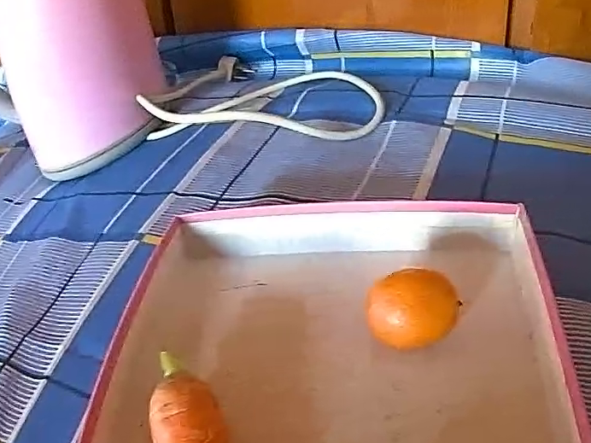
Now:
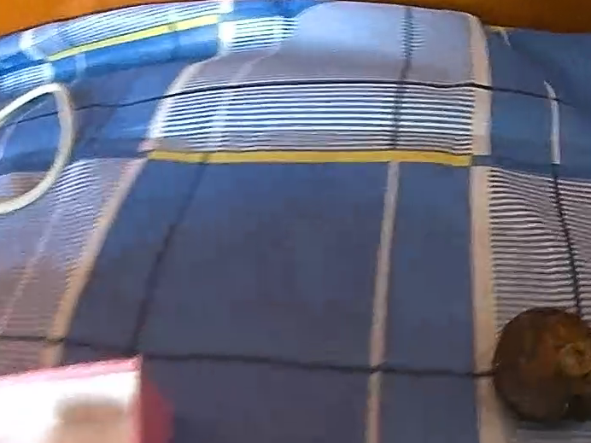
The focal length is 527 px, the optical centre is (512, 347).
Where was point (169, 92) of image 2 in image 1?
[455, 94]
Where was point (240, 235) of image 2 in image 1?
[538, 179]
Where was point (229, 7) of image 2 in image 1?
[477, 47]
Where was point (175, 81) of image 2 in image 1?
[456, 88]
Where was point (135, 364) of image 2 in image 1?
[522, 206]
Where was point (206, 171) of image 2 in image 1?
[498, 144]
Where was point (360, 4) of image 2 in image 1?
[573, 61]
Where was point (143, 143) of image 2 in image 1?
[447, 120]
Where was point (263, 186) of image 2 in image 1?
[544, 158]
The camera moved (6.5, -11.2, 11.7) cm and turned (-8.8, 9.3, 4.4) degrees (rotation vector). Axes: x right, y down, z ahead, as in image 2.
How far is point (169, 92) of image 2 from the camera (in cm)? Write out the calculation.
In image 1: (455, 94)
Lens distortion: too large to triangulate
Estimated depth ≈ 21.8 cm
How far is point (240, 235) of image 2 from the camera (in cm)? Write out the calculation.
In image 1: (538, 179)
Lens distortion: too large to triangulate
Estimated depth ≈ 19.0 cm
